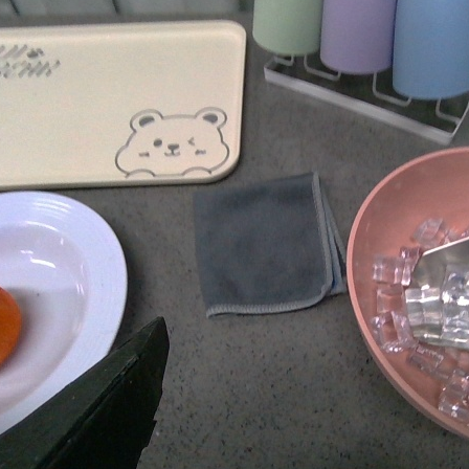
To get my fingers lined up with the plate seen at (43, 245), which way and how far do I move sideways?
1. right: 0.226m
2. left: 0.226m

2

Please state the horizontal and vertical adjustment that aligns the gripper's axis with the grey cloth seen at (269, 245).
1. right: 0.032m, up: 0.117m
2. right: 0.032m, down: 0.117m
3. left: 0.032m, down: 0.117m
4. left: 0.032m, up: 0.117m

3

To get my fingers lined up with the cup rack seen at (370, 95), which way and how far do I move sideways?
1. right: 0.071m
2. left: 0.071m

1

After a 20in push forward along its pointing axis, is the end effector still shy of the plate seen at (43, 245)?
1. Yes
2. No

2

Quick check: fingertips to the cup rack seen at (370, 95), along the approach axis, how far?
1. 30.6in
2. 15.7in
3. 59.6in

2

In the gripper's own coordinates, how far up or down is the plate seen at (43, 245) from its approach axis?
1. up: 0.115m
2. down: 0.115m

2

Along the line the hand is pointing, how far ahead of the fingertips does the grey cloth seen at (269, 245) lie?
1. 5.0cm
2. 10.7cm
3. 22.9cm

3

